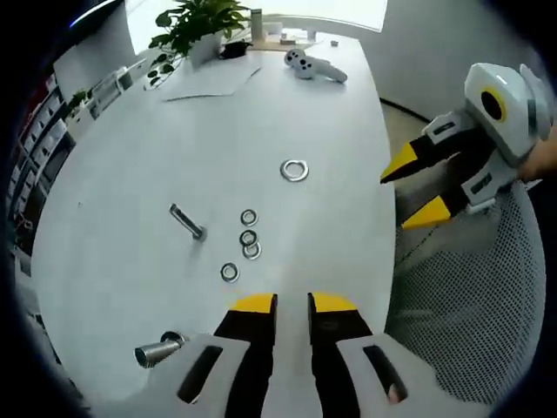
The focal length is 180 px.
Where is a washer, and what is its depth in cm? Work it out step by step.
Pixel: (300, 163)
Endpoints: (280, 170), (308, 170)
Apparent span = 308 - 280 = 28 px
Physical span ≈ 3.5 cm
Distance from the camera = focal length · physical span / apparent span = 180 · 3.5 / 28 = 22.5 cm
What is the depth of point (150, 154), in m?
0.250
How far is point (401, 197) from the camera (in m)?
0.214
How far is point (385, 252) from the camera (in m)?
0.181
